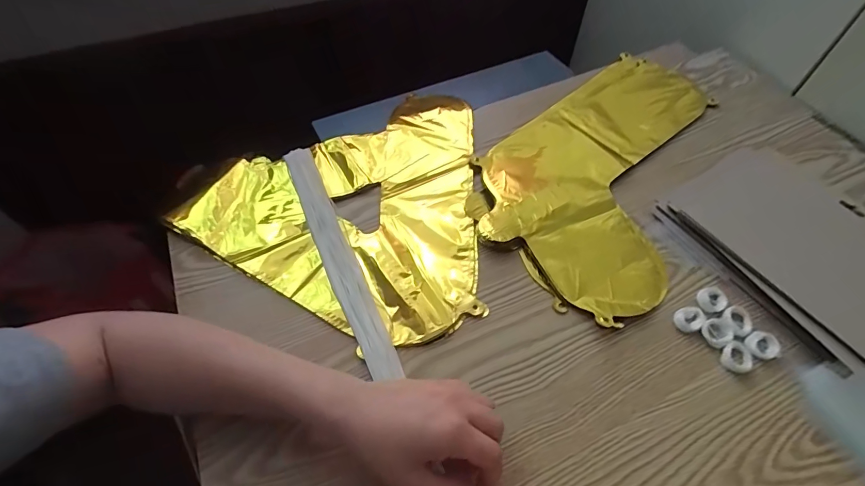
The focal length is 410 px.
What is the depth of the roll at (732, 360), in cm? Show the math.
Edge pixels: (736, 340), (736, 373)
True span ≈ 2.8 cm
Apparent span = 373 − 340 = 33 px
Depth = focal length × true span / apparent span = 410 × 2.8 / 33 = 34.8 cm
